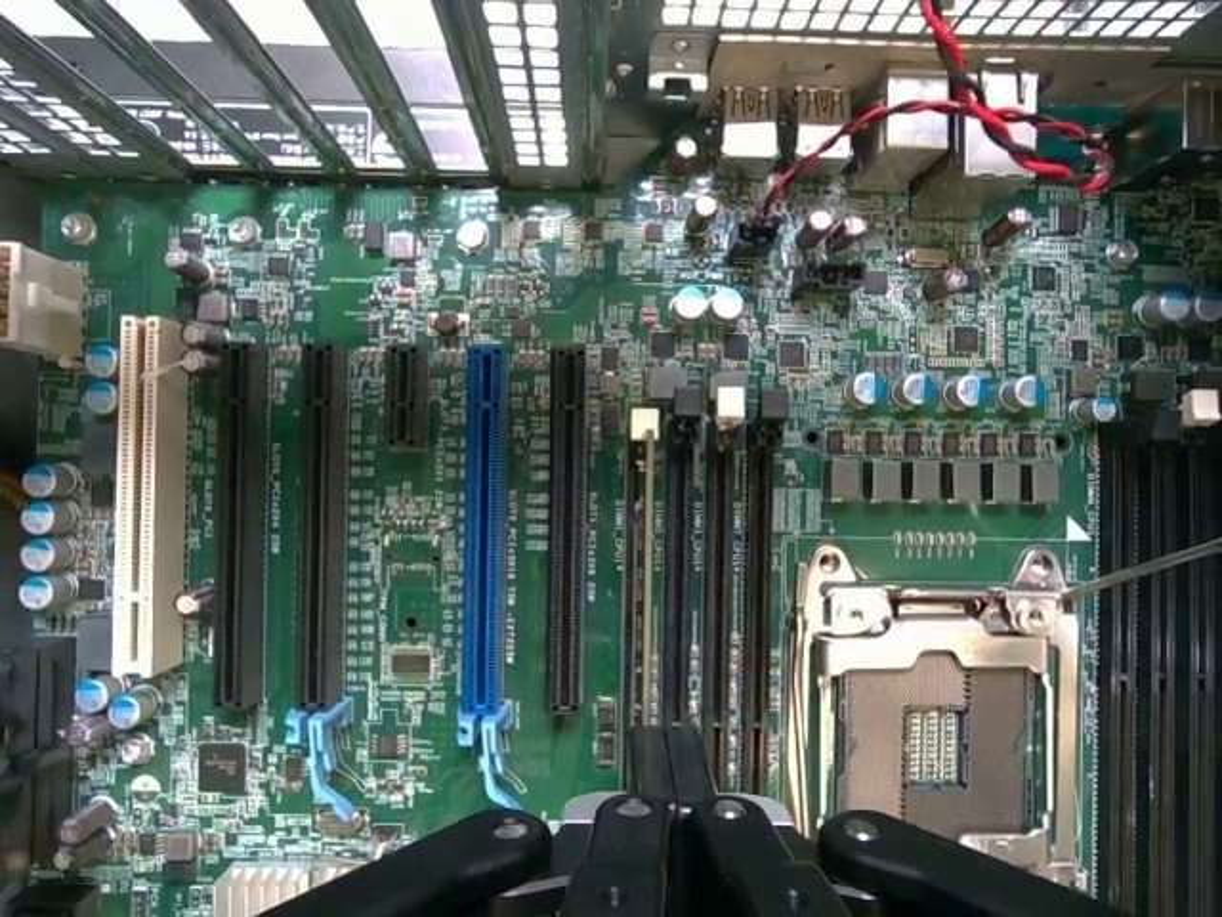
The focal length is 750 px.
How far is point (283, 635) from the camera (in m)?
0.191
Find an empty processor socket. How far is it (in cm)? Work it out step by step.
Location: (936, 717)
Edges: (789, 712), (1078, 714)
Apparent size = sqrt((1078 - 789)**2 + (714 - 712)**2) = 289 px
Actual size ~ 7.7 cm
Distance = focal length * actual size / apparent size = 750 * 7.7 / 289 = 20.0 cm
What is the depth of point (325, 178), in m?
0.192
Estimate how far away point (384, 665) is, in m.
0.193
